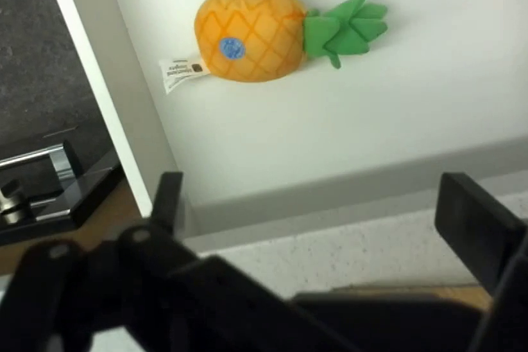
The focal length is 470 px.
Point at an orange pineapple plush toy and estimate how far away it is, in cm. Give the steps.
Location: (259, 33)
Edge pixels: (195, 33), (382, 33)
Apparent span = 382 − 195 = 187 px
True span ≈ 16.1 cm
Distance = focal length × true span ÷ apparent span = 470 × 16.1 ÷ 187 = 40.5 cm
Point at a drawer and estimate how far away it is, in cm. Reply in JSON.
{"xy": [482, 94], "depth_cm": 43.2}
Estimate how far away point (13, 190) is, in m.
0.603
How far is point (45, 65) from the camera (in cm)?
125.4
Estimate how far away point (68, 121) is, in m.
1.294
